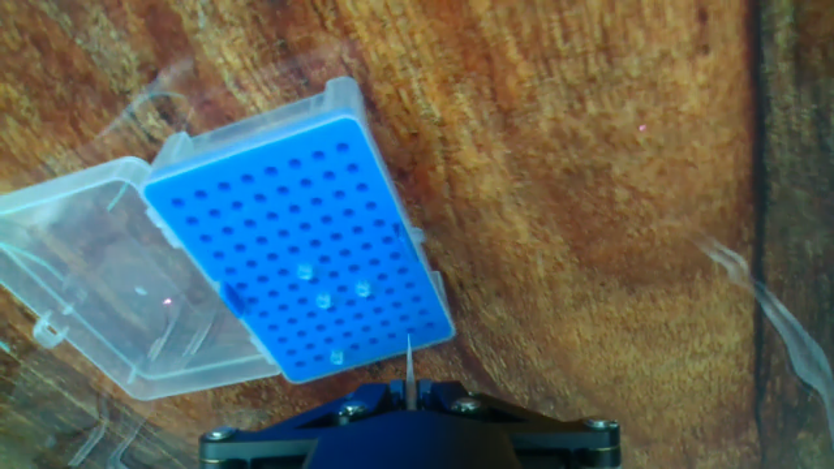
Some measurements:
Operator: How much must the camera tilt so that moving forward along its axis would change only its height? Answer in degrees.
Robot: 39 deg
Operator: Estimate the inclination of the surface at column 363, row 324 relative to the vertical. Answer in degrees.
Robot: 90 deg
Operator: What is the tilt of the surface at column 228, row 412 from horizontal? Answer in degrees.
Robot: 0 deg
